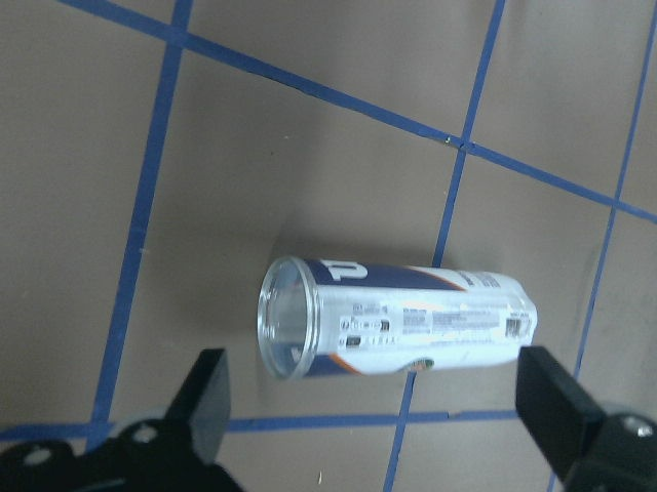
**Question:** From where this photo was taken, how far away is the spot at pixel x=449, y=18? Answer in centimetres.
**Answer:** 38.5

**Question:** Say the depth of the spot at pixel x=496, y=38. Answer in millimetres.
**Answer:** 413

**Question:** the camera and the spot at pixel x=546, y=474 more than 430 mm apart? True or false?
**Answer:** True.

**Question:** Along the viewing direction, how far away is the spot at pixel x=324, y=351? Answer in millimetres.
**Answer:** 277

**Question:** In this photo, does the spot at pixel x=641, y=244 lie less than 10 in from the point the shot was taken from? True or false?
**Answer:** False.

